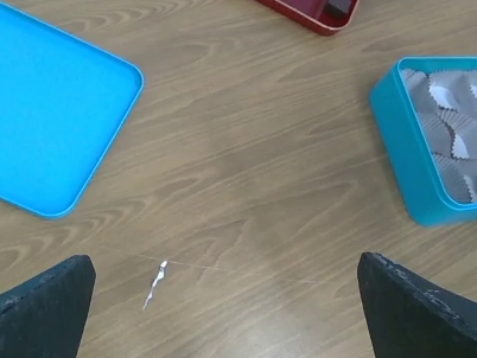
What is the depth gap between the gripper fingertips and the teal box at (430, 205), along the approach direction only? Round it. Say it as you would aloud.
twenty-three centimetres

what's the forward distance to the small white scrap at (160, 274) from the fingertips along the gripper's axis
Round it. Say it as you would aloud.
fourteen centimetres

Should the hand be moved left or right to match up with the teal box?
right

